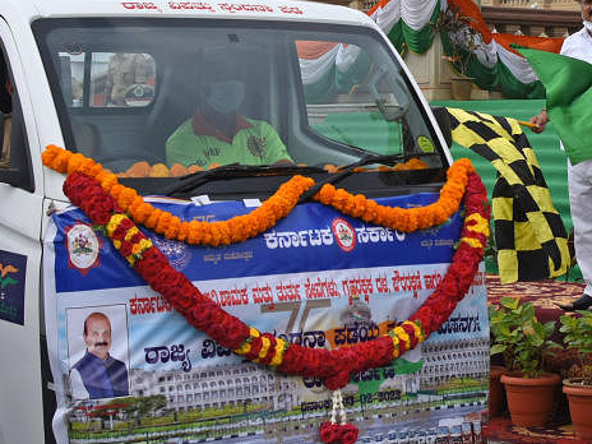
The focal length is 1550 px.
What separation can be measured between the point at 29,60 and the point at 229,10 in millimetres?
951

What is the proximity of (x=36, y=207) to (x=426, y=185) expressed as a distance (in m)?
1.62

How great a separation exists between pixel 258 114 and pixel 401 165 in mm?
617

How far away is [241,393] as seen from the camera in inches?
220

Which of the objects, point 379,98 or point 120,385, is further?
point 379,98

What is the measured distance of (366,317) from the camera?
584cm

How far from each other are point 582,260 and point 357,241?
4.37 m

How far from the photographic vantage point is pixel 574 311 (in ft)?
32.1

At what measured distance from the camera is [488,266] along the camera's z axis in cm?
1257

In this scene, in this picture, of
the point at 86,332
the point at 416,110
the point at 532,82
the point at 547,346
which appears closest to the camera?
the point at 86,332

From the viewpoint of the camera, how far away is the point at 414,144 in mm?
6401

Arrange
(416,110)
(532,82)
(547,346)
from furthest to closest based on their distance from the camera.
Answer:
(532,82), (547,346), (416,110)

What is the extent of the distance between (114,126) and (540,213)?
6.43m

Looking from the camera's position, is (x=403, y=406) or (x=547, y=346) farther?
(x=547, y=346)

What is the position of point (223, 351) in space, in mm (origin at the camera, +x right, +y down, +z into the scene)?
(-257, 461, 5543)

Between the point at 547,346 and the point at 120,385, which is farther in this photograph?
the point at 547,346

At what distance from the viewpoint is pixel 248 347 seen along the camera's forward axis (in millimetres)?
5508

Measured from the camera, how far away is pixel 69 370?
530cm

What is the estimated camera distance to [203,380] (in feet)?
18.1

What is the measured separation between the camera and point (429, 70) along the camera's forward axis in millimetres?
19810

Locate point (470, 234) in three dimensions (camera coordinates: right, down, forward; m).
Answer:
(0.69, 0.05, 6.15)

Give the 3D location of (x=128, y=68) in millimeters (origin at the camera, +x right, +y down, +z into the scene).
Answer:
(-673, -616, 6168)

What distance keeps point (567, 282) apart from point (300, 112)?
19.7 ft
